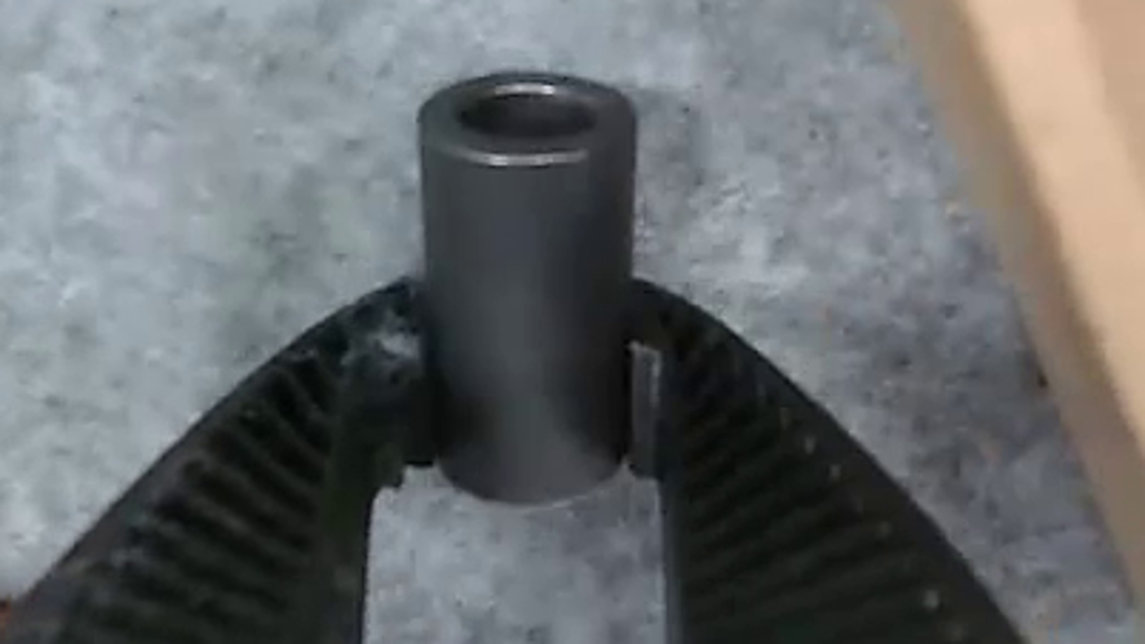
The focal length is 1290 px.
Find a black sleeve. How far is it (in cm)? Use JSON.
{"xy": [528, 272], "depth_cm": 10.5}
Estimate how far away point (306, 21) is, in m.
0.112
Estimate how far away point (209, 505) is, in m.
0.097
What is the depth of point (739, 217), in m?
0.122
